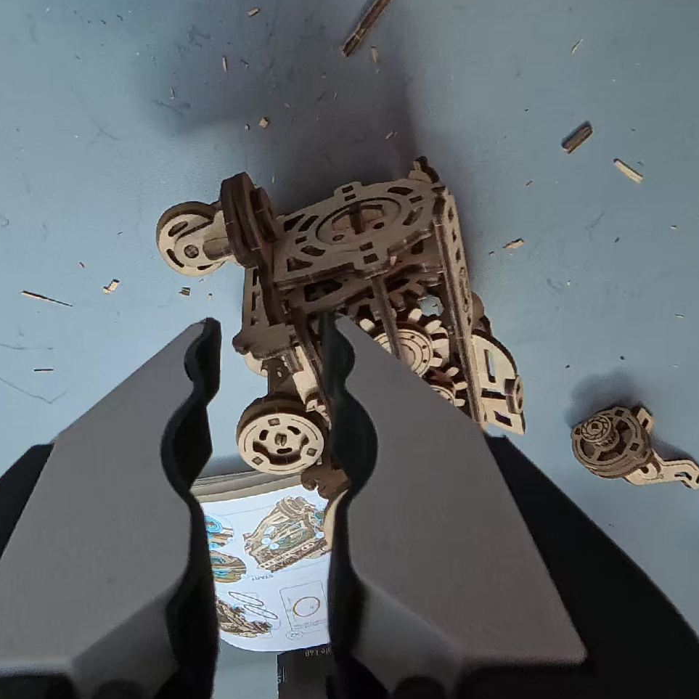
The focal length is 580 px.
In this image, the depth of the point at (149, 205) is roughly 7.6 inches.
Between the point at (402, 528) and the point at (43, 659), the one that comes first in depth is the point at (43, 659).
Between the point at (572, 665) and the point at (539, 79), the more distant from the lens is the point at (539, 79).
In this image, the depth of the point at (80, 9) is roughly 6.2 inches.
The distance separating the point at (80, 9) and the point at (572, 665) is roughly 7.3 inches.
